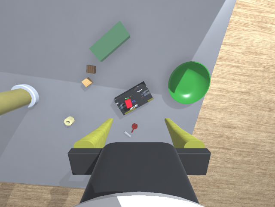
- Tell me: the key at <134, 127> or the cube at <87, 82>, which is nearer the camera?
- The cube is the nearer one.
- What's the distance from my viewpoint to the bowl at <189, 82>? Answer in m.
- Maybe 0.461 m.
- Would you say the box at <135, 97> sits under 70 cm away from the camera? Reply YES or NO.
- YES
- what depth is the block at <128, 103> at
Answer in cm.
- 42.6 cm or so.
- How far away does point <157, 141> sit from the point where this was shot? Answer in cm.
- That's 54.4 cm.
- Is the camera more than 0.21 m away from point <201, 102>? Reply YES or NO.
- YES
